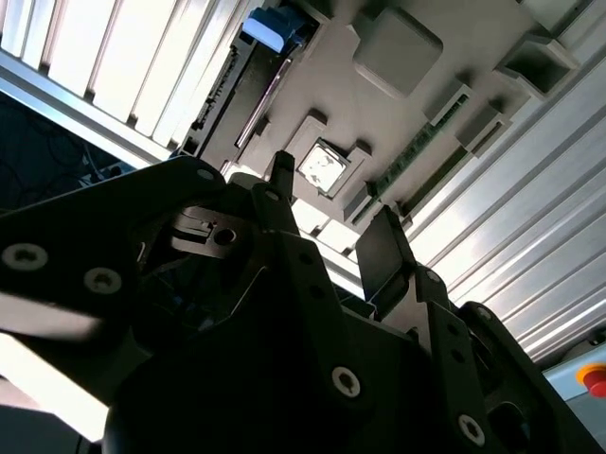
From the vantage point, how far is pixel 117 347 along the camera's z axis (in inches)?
2.60

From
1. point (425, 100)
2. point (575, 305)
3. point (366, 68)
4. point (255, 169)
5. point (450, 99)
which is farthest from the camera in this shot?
point (575, 305)

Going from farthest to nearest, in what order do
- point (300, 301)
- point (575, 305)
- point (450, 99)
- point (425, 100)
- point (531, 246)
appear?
point (575, 305) → point (531, 246) → point (425, 100) → point (450, 99) → point (300, 301)

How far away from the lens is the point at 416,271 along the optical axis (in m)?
0.122

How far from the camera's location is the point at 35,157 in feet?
4.187

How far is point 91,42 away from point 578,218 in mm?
457

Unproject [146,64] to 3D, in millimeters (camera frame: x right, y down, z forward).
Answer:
(-128, -132, 306)

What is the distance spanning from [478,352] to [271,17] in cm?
13.7

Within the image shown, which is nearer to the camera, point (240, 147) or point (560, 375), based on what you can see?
point (240, 147)

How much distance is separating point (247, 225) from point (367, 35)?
0.106 metres

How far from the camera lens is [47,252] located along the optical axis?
0.211ft

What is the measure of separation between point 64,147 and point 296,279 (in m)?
1.446

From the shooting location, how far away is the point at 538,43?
0.248 metres

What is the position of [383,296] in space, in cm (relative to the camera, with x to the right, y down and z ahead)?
(2.8, 2.5, 12.9)

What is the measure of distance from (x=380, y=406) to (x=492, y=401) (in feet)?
0.153

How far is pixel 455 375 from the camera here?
0.079 metres

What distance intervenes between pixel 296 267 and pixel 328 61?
24.3 cm

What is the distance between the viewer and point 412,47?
0.153m

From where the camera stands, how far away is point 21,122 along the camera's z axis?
1216 millimetres

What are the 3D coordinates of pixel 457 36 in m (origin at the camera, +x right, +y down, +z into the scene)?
(0.114, -0.138, 0.271)

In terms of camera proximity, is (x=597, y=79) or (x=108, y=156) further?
(x=108, y=156)

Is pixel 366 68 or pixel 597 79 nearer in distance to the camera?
pixel 366 68

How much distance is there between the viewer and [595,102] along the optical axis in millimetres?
296
